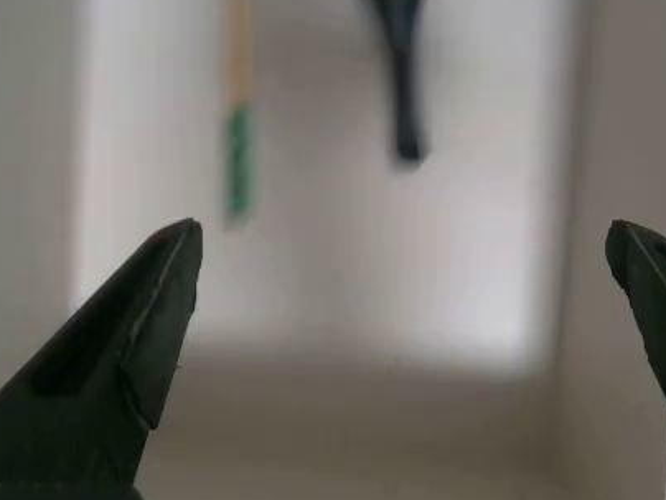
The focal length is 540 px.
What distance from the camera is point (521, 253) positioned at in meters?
0.369

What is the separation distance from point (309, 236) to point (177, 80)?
136 millimetres

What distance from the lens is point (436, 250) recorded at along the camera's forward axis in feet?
1.227

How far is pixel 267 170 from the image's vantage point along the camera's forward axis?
375 mm

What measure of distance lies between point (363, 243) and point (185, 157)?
13.5 centimetres

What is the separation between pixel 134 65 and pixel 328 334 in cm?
22.2

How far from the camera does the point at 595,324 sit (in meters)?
0.317

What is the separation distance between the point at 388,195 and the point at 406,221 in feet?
0.073

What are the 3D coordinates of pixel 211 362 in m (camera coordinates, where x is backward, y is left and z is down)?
(-0.388, 0.085, 0.079)

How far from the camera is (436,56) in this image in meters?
0.358

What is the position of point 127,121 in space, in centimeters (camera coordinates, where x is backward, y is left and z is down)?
(-37.0, 13.6, -8.6)

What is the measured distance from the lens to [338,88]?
365mm

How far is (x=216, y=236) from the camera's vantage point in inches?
14.82

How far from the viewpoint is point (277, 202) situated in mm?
377

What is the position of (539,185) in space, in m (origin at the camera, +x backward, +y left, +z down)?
(-0.365, -0.143, -0.044)

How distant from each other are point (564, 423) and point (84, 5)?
411 mm

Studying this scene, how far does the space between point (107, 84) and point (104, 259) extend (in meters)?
0.117

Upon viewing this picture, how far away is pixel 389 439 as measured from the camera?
0.383m
